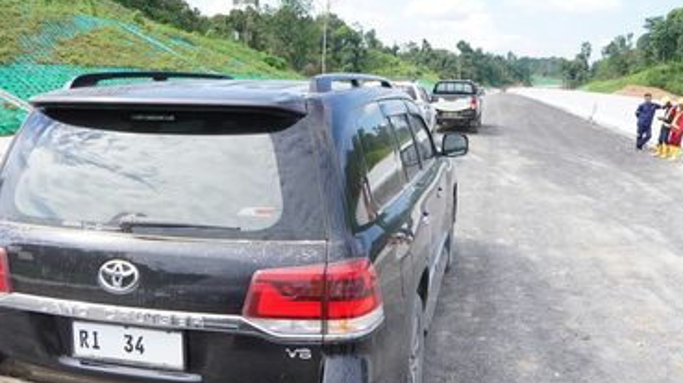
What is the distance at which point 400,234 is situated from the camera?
269 cm

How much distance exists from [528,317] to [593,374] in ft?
2.97

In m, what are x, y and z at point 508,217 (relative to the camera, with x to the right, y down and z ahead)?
(2.26, 0.35, 7.72)

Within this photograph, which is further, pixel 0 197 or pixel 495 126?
pixel 495 126

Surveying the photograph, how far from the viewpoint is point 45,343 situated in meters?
2.35

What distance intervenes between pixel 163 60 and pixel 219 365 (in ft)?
95.6

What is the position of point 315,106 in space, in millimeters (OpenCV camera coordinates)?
(-96, -336, 2300)

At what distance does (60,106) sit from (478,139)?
15558 millimetres

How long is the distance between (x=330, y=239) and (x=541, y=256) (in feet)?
14.9

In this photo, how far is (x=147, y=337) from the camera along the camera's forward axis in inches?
87.0

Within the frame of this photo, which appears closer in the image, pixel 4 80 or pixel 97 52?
pixel 4 80

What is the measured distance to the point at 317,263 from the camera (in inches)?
80.9

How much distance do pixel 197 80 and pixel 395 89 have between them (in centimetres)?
127

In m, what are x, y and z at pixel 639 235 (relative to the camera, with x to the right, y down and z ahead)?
(3.63, 0.54, 6.86)

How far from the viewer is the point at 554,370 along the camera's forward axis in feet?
12.2

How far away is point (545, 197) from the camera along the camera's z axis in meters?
9.04

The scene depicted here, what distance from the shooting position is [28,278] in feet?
7.61

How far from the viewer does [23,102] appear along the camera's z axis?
15288 mm

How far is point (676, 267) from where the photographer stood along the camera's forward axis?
18.8 ft

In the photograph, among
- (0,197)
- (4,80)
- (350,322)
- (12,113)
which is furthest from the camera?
(4,80)

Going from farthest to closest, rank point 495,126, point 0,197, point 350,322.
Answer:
point 495,126 → point 0,197 → point 350,322

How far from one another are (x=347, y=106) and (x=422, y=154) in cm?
168

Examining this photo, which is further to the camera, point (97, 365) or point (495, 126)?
point (495, 126)
